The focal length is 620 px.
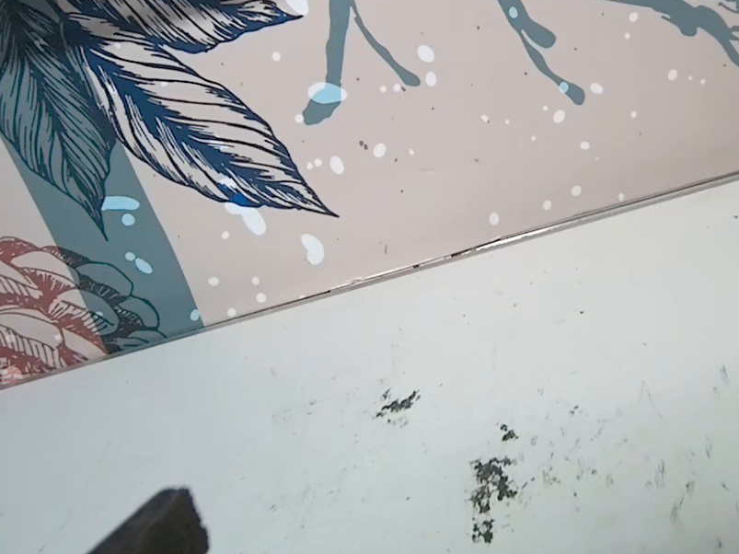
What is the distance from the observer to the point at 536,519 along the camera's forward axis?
32.3 cm

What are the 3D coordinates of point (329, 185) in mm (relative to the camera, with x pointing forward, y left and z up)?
(556, 30, 77)

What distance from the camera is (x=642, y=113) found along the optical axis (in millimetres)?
497

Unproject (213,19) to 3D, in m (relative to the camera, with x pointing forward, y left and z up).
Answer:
(0.495, 0.118, 0.189)

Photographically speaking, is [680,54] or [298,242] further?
[298,242]

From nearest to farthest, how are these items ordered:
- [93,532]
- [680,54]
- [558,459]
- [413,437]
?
1. [558,459]
2. [413,437]
3. [93,532]
4. [680,54]

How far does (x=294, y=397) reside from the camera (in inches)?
18.27

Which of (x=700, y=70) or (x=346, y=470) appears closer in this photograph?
(x=346, y=470)

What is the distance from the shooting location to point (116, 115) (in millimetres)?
539

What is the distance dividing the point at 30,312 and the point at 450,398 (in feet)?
1.331

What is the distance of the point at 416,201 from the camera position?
55.6 cm

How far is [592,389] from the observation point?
369 mm

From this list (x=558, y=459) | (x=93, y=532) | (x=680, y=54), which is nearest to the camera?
(x=558, y=459)

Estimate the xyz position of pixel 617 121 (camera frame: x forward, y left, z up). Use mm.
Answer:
(504, -219, 126)

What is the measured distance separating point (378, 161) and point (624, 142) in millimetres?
219

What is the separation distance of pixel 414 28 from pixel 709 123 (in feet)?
0.902

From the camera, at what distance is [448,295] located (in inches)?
19.39

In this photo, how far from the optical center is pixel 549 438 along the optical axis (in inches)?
13.95

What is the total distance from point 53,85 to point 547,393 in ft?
1.424

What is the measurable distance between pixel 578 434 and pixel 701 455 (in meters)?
0.066

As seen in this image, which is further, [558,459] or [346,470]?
[346,470]

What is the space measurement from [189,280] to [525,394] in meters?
0.339

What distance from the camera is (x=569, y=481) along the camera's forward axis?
33.0cm
